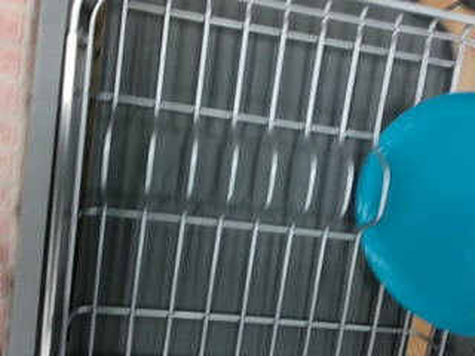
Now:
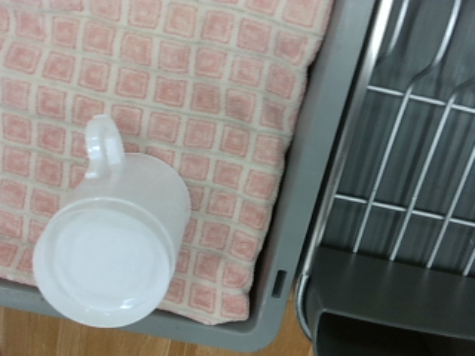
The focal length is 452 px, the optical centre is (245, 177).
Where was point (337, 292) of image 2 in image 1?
out of view
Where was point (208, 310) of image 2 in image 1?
out of view
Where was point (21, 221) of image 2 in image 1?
out of view
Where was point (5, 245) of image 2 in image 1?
out of view
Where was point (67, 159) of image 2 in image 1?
out of view
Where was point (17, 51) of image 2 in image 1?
out of view
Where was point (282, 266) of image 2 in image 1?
out of view
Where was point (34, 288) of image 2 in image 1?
out of view
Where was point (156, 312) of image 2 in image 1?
out of view
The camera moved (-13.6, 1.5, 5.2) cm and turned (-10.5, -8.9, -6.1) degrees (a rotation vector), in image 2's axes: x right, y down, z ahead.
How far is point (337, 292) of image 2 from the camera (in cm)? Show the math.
Match in image 1: out of view, so can't triangulate
Depth by eye: about 27.7 cm
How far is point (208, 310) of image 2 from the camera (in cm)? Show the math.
Match in image 1: out of view, so can't triangulate
Depth by eye: about 29.8 cm
